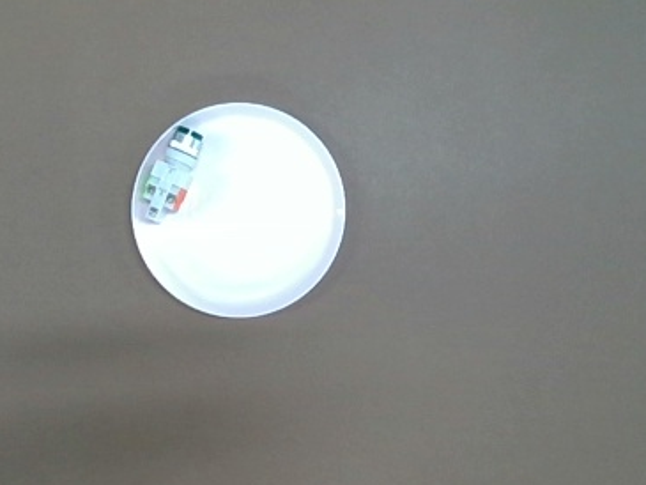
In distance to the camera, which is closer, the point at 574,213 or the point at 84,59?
the point at 84,59

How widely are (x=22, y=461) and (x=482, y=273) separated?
0.46m

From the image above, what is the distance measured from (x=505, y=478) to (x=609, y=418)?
0.11 metres

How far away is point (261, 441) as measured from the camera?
0.62 meters

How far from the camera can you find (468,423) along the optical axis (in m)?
0.63

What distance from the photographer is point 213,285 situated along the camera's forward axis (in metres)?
0.60

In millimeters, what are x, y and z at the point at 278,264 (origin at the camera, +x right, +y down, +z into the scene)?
(-40, 20, 609)

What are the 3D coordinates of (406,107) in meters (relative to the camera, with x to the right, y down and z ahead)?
(0.071, -0.118, 0.620)

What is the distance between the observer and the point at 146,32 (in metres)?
0.60

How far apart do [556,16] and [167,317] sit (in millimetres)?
430

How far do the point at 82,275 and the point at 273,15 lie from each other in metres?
0.28

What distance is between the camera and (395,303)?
2.047ft

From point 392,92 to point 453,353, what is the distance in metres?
0.24

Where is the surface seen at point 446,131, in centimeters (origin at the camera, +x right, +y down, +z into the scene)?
(10.7, -9.6, 62.4)

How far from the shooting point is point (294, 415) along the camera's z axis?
61.8cm

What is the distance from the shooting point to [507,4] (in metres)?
0.62

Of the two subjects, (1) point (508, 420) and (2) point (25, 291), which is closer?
(2) point (25, 291)

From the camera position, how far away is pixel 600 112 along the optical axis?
2.084 ft

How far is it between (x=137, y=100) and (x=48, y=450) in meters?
0.33

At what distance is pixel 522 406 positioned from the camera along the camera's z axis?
63.7 cm
